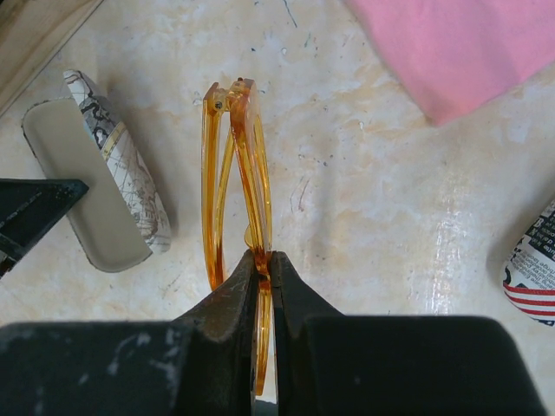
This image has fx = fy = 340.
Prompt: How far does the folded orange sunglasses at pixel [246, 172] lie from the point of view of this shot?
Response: From the viewpoint of this photo, the folded orange sunglasses at pixel [246, 172] are 11.8 centimeters away.

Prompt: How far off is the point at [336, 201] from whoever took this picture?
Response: The range from the camera to the point at [336, 201] is 26.8 centimeters.

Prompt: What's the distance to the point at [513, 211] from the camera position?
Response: The range from the camera to the point at [513, 211] is 23.5 centimeters.

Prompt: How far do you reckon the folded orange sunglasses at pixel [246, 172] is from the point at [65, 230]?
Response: Straight-line distance, the folded orange sunglasses at pixel [246, 172] to the point at [65, 230]: 31.0 centimeters.

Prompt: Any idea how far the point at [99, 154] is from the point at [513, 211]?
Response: The distance from the point at [99, 154] to the point at [513, 211] is 33.3 centimeters.

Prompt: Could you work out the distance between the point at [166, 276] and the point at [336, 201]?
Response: The vector from the point at [166, 276] to the point at [336, 201] has a length of 17.4 centimeters.

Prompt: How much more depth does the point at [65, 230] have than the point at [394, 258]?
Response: Behind the point at [394, 258], at a greater camera distance, sits the point at [65, 230], by 8.5 centimeters.

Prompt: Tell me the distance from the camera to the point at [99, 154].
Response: Along the camera's viewing axis, the point at [99, 154] is 29.8 centimeters out.

